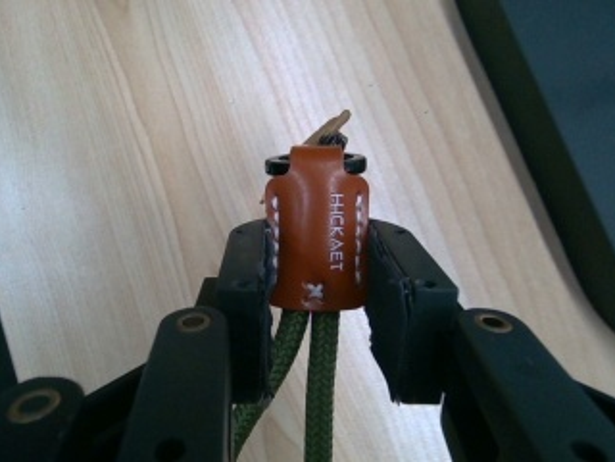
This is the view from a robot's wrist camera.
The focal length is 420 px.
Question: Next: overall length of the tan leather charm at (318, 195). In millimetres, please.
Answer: 35 millimetres.

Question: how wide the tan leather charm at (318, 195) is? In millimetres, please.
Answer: 20 millimetres.

